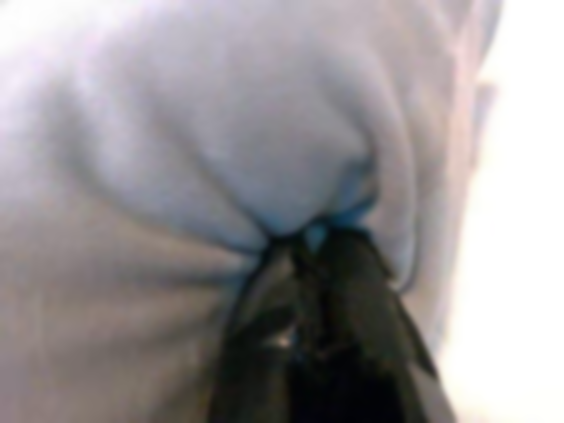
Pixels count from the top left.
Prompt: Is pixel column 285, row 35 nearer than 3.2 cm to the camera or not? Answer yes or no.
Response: No.

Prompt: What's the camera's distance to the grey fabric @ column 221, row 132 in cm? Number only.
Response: 6.5

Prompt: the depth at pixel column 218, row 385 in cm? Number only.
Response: 6.2

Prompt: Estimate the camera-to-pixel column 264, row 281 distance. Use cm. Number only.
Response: 7.4

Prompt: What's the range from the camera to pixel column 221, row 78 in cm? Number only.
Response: 6.4

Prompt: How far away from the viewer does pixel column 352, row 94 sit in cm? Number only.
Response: 7.0

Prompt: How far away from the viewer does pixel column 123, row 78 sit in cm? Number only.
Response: 6.4

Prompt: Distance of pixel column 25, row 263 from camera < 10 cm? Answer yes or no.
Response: Yes.

